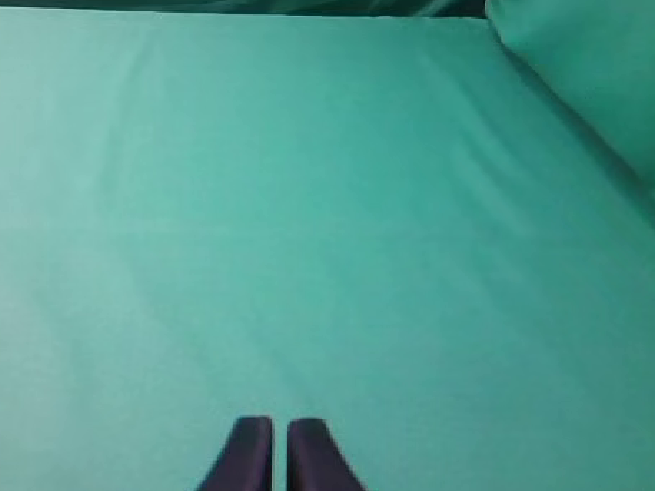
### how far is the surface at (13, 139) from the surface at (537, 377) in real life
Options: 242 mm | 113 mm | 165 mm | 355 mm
355 mm

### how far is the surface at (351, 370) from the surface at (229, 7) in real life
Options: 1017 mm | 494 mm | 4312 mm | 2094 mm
494 mm

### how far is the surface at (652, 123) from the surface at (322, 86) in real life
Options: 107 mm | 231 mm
231 mm

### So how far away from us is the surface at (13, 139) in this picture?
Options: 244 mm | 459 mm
459 mm

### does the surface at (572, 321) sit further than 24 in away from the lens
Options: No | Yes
No

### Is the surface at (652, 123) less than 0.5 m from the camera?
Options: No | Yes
Yes

